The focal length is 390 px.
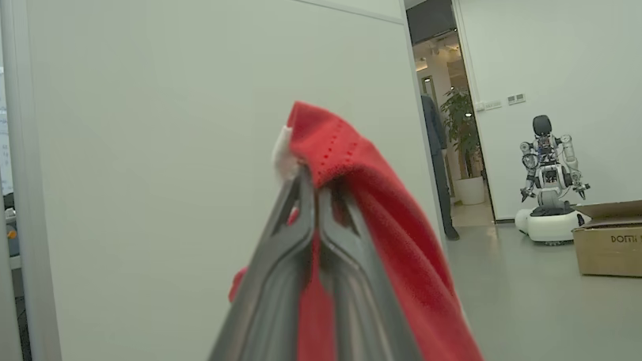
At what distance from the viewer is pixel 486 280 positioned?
2695mm

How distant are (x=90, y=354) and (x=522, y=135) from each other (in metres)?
3.97

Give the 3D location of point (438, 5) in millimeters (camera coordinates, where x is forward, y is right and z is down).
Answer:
(4114, 1267, -1902)

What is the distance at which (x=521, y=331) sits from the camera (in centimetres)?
188.8

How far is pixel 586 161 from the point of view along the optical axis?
11.216ft

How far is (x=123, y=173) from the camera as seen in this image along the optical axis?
0.62m

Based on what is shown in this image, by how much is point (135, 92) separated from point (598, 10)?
379.5cm

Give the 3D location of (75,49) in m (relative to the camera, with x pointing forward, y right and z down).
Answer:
(0.576, -0.388, -0.207)

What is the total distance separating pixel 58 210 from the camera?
0.55 metres

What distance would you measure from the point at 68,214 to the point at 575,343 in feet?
6.36

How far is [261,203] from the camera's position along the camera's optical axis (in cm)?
79.2

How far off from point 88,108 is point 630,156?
153.34 inches

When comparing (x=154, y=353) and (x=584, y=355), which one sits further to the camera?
(x=584, y=355)

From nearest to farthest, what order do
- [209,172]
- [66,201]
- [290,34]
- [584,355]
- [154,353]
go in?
1. [66,201]
2. [154,353]
3. [209,172]
4. [290,34]
5. [584,355]

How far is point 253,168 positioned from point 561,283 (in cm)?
233.7

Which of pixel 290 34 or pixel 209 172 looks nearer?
pixel 209 172

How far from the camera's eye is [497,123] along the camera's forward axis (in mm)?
3887

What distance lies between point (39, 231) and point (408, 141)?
93.2cm

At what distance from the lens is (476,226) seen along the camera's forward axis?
14.653ft

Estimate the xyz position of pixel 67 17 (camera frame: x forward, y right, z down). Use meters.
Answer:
(0.571, -0.401, -0.259)

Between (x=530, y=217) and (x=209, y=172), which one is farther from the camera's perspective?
(x=530, y=217)

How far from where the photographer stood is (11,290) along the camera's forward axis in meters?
0.51

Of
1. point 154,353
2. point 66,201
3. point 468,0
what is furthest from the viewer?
point 468,0
